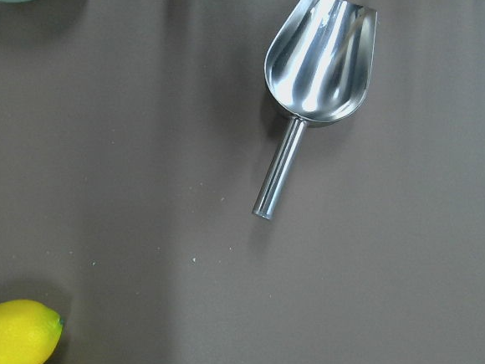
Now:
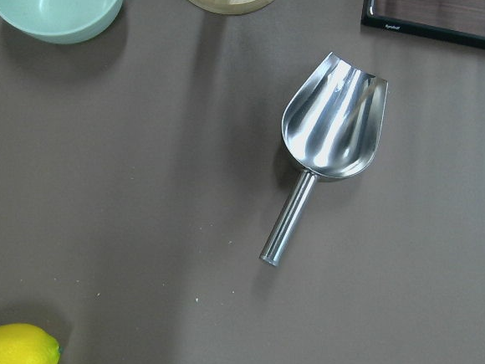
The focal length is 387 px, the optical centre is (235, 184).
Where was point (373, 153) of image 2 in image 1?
[364, 91]
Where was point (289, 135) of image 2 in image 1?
[274, 80]
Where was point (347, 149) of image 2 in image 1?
[337, 90]
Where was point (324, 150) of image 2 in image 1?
[312, 93]
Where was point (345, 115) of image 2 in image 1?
[333, 53]
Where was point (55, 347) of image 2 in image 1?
[56, 320]
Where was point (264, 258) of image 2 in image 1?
[257, 212]
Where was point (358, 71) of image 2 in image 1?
[344, 2]
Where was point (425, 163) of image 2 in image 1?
[420, 97]
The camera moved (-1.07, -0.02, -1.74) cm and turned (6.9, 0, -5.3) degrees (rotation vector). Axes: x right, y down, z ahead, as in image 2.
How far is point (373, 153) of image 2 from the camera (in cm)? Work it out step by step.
Same point in image 1: (364, 91)
Lens distortion: small
With the camera's turn undone = (364, 91) rotated by (-6.9, 0, 5.3) degrees = (367, 151)
Shift in x = 367 - 373 = -6 px, too small to triangulate
Depth ≈ 37.1 cm
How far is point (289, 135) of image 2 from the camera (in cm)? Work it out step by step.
Same point in image 1: (274, 80)
Lens distortion: small
With the camera's turn undone = (274, 80) rotated by (-6.9, 0, 5.3) degrees = (280, 132)
Shift in x = 280 - 289 = -9 px, too small to triangulate
Depth ≈ 37.5 cm
